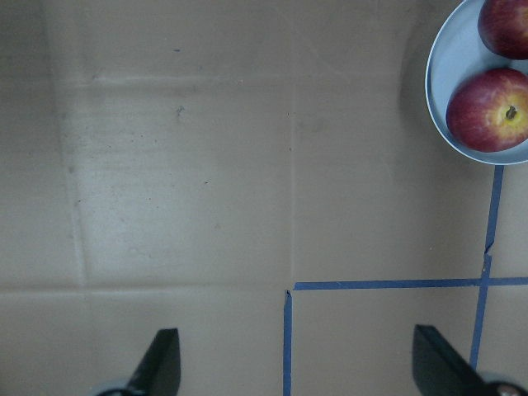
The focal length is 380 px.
Q: Tell me whether the plate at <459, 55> is above or below the gripper axis in the wrist view, and how far.
1: 18.3 cm up
2: 18.3 cm down
A: 1
Q: Is the target, the plate, left or right of where the fingers are?
1: left
2: right
A: 2
Q: What planar move lines the claw up with the apple at <487, 115>, no forward motion?
1: 18.9 cm left; 11.6 cm up
2: 18.9 cm left; 11.6 cm down
3: 18.9 cm right; 11.6 cm down
4: 18.9 cm right; 11.6 cm up
A: 4
Q: If the end effector travels 10 cm straight along where it's pointed, does it stop short of the plate?
1: Yes
2: No
A: 1
